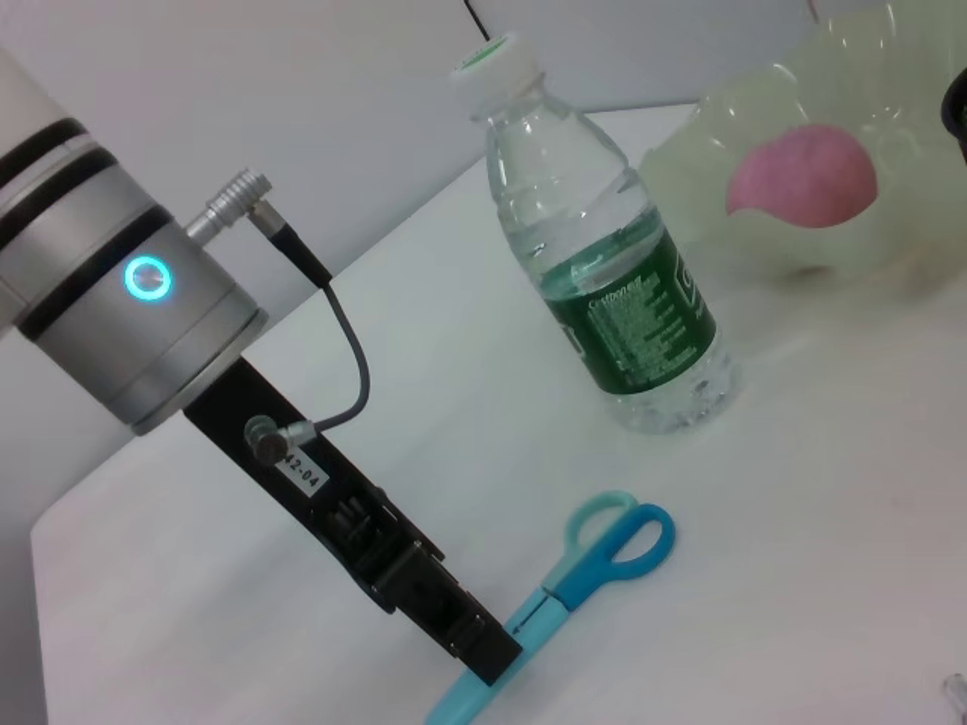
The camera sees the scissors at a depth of 35.5 cm.
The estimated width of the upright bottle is 5.9 cm.
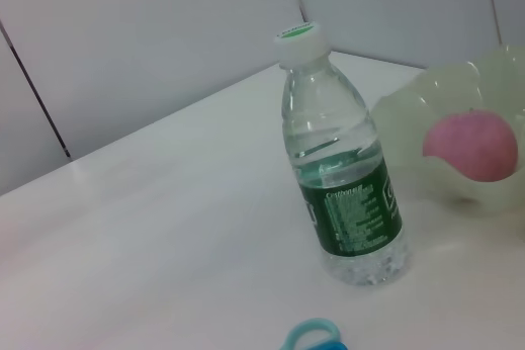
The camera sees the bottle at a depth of 38.1 cm.
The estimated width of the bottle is 5.8 cm.
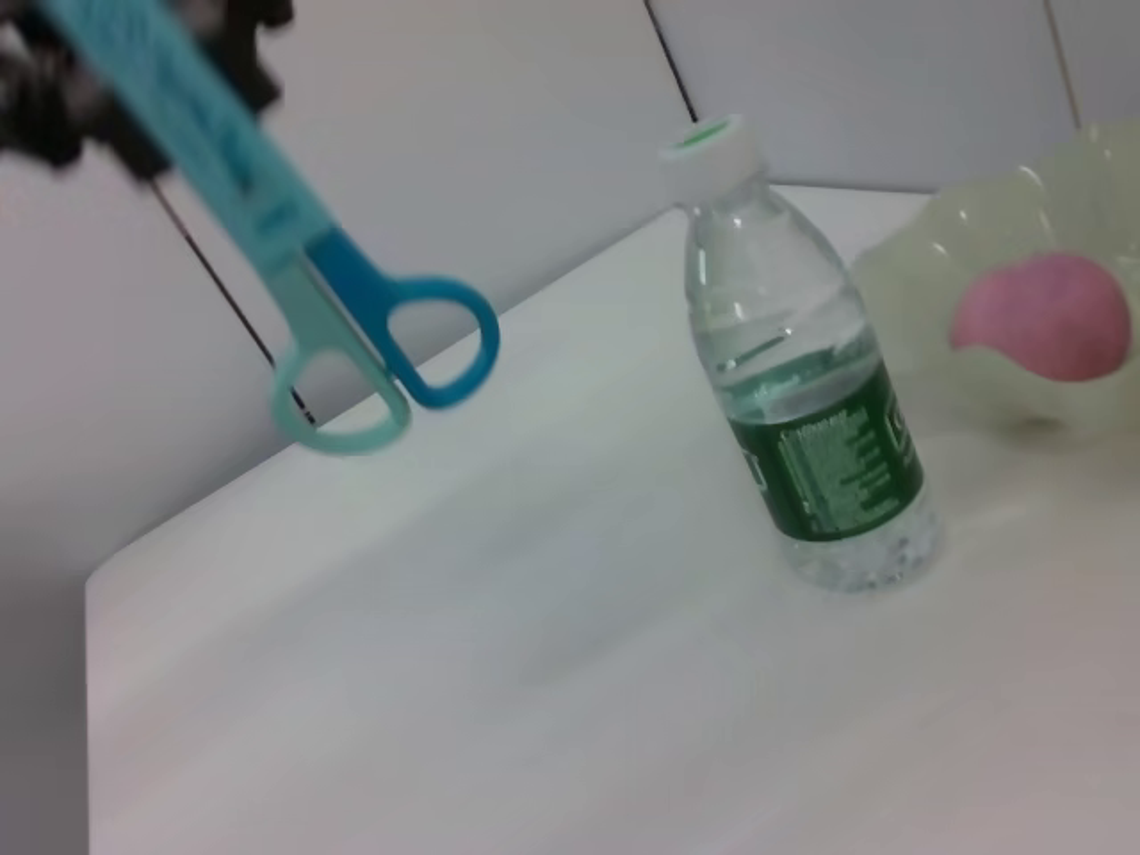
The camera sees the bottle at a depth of 36.3 cm.
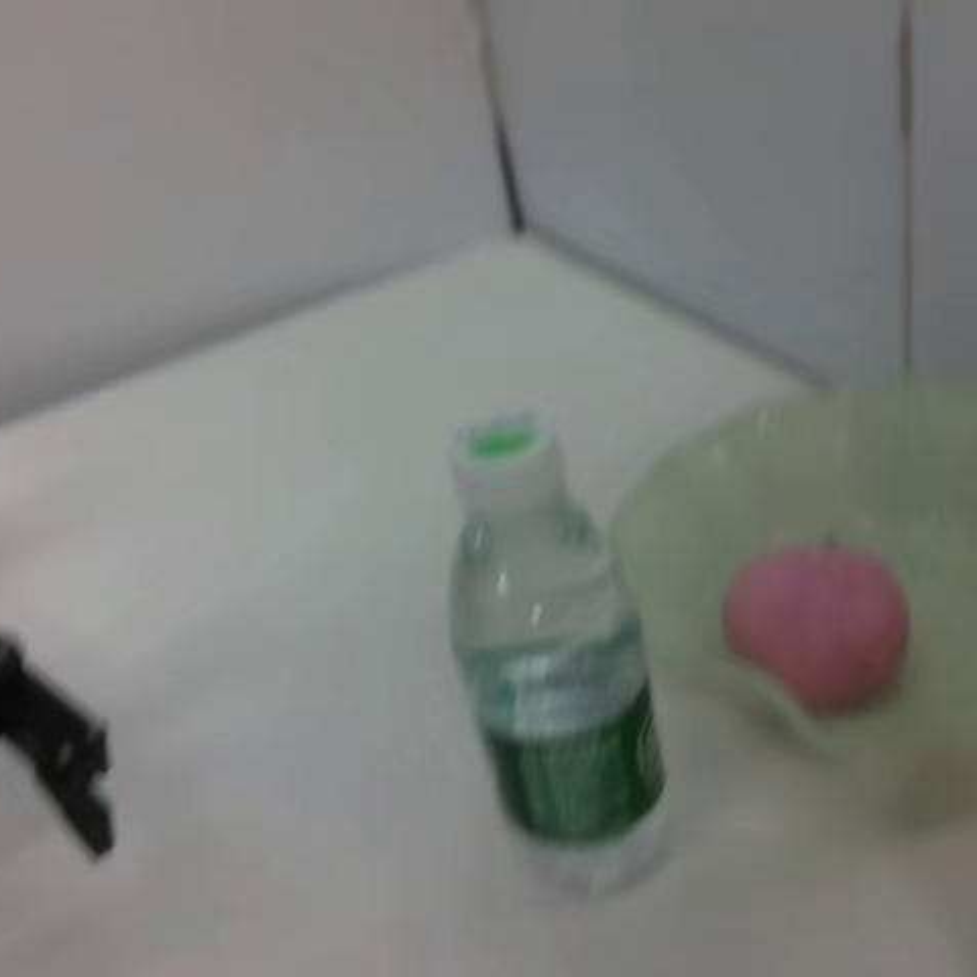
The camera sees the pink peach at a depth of 44.5 cm.
